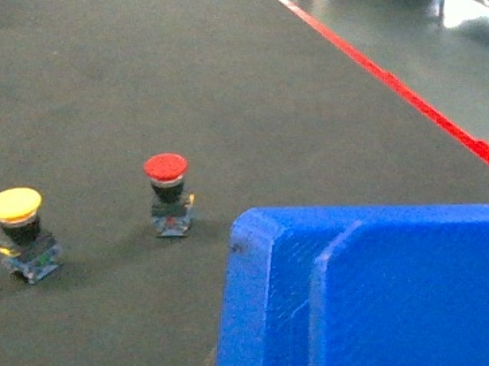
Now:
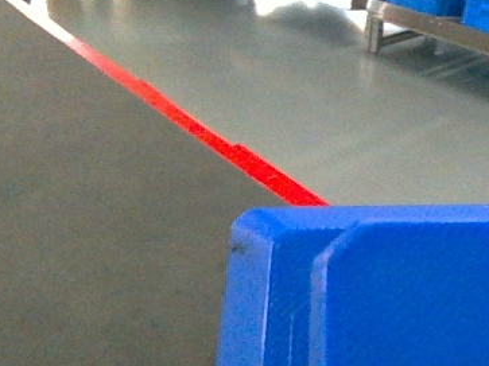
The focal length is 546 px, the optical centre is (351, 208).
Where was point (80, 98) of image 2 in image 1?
[339, 83]
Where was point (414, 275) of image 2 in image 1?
moved
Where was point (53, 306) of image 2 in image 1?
hidden
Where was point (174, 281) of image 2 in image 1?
hidden
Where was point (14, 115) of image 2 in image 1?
[288, 89]
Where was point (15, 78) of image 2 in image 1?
[285, 59]
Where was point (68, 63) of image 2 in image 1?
[325, 52]
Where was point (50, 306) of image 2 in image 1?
hidden
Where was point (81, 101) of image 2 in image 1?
[340, 85]
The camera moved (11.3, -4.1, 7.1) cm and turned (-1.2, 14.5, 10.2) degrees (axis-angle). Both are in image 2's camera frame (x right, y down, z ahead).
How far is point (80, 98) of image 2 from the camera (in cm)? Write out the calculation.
Same point in image 1: (339, 83)
Lens distortion: small
With the camera's turn undone = (339, 83) rotated by (1.2, -14.5, -10.2) degrees = (173, 82)
Parallax in x = 173 − 80 = 93 px
Pixels from centre = 173 − 351 = -178 px
Depth = (focal length × move right − pixels from centre × move ahead) ÷ parallax = (546 × 11.3 − (-178) × 7.1) ÷ 93 = (6169.8 − (-1263.8)) ÷ 93 = 7433.6 ÷ 93 = 79.9 cm
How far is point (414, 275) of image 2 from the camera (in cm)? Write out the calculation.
Same point in image 1: it moved, so can't triangulate
Depth ≈ 6.6 cm
